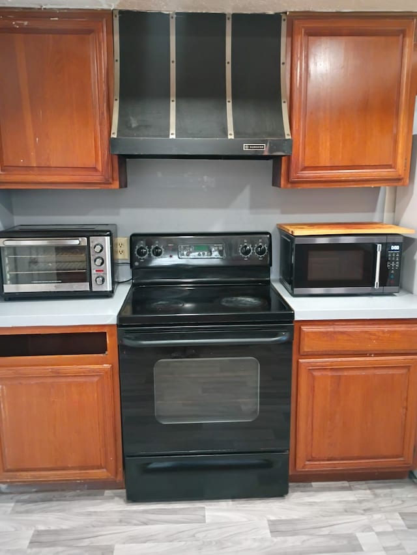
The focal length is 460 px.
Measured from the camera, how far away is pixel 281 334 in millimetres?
1955

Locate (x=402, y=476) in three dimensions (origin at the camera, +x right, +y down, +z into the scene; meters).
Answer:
(0.94, 0.97, 2.24)

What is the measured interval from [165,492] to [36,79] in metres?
1.92

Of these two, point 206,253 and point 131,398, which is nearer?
point 131,398

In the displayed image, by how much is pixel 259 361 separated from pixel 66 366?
823 mm

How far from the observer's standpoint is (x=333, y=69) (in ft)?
6.86

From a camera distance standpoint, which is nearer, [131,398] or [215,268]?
[131,398]

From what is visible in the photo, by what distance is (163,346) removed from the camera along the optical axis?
193 centimetres

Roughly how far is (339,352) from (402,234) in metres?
0.67

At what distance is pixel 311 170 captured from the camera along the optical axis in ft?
7.14

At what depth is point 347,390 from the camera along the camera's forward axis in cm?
206

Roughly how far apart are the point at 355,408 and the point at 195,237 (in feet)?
3.72

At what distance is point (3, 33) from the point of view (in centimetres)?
198

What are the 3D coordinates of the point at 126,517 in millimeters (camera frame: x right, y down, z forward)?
(-358, 1044, 2002)

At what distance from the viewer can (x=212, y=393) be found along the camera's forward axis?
2010 mm

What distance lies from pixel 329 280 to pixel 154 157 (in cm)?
106

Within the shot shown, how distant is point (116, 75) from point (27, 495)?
1.96m

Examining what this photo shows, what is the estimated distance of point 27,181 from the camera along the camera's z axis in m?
2.11

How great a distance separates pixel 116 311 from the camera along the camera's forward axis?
1965 mm

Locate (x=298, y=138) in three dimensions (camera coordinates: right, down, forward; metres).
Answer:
(0.41, -0.64, 2.13)

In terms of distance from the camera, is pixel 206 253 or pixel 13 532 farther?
pixel 206 253
